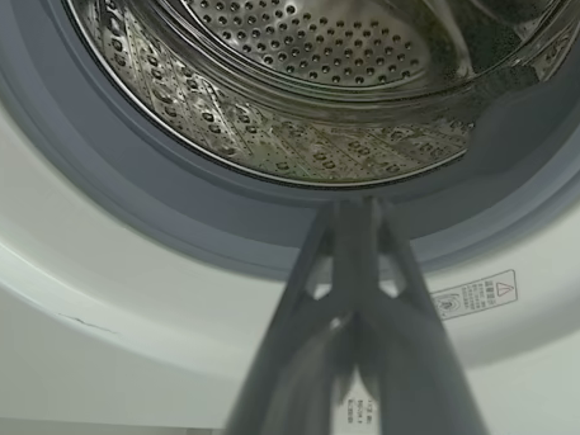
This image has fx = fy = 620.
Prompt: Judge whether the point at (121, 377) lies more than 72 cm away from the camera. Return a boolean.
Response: false

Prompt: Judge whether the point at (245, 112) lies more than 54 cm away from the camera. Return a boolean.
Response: true

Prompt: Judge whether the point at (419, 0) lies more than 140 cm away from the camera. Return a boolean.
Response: false

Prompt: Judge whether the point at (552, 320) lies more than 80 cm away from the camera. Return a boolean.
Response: false

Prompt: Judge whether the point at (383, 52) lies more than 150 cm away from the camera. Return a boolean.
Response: false

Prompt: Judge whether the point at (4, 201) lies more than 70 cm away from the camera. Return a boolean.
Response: false

